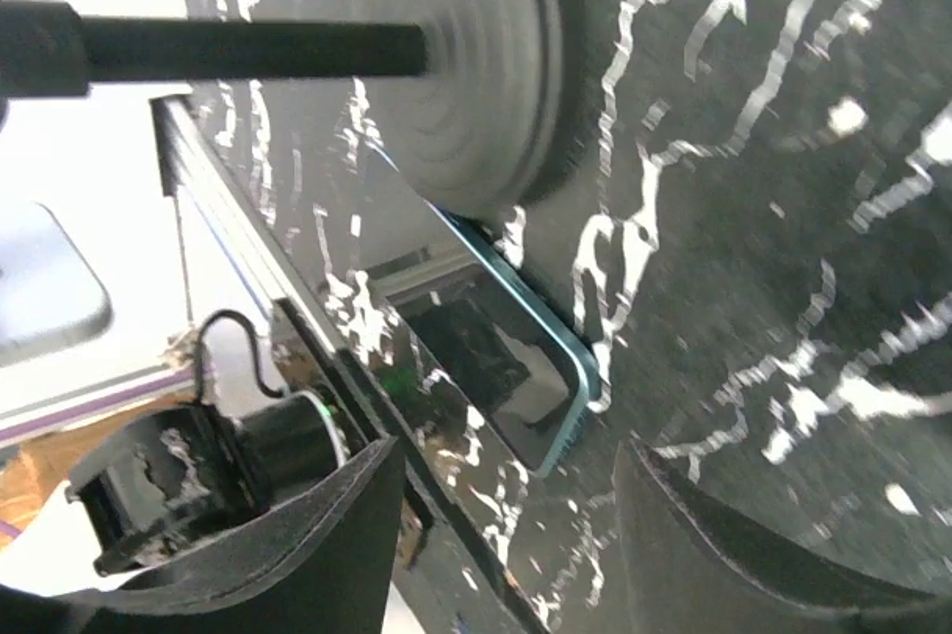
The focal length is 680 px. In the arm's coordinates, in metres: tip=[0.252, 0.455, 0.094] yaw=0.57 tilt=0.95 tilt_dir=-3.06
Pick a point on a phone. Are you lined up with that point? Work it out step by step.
Phone: at (517, 362)
Where the gripper would land if lowered vertically: (722, 359)
Gap right in the image: about -0.083 m
Gap up in the image: about -0.032 m
Image right, in the arm's axes = (cos(yaw), sin(yaw)) = (cos(0.57), sin(0.57)) = (0.842, 0.540)
Image up, in the arm's axes = (-sin(yaw), cos(yaw)) = (-0.540, 0.842)
Move = gap right * image right + gap up * image up = -0.083 * (0.842, 0.540) + (-0.032) * (-0.540, 0.842) = (-0.053, -0.072) m
Goal = tip + move = (0.252, 0.455) + (-0.053, -0.072) = (0.199, 0.383) m
Distance to move = sqrt((-0.053)^2 + (-0.072)^2) = 0.089 m
Lined up (within 0.02 m)? 0.089 >= 0.02, so no
